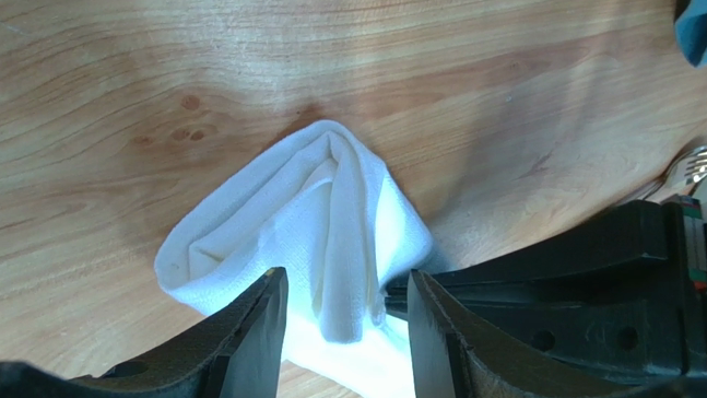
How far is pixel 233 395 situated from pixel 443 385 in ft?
0.139

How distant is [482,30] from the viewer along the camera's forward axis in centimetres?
19.2

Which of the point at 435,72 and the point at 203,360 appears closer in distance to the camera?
the point at 203,360

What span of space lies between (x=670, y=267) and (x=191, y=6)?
0.560ft

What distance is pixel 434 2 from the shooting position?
0.571 feet

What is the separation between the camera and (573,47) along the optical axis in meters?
0.228

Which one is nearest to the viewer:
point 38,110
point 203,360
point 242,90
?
point 203,360

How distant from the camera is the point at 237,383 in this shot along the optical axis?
3.36 inches

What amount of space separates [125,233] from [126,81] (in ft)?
0.168

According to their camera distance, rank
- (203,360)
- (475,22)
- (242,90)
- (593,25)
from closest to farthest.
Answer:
(203,360)
(242,90)
(475,22)
(593,25)

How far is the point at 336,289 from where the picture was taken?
17.9 centimetres

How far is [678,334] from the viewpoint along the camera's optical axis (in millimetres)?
146

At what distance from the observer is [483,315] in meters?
0.202

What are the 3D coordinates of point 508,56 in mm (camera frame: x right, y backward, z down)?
(68, -209, -62)

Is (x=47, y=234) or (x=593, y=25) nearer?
(x=47, y=234)

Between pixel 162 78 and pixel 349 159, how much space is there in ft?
0.224

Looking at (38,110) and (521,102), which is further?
(521,102)

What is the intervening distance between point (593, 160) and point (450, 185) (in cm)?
12.1

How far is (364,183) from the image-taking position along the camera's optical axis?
0.580 ft

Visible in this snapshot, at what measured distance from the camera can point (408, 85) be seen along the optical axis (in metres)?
0.187

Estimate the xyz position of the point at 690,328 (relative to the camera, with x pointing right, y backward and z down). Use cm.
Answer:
(10.5, -14.5, 4.0)

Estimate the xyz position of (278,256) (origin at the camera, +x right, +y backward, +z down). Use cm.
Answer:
(-2.8, -17.2, 2.1)

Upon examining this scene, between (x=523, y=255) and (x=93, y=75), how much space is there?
0.169 m
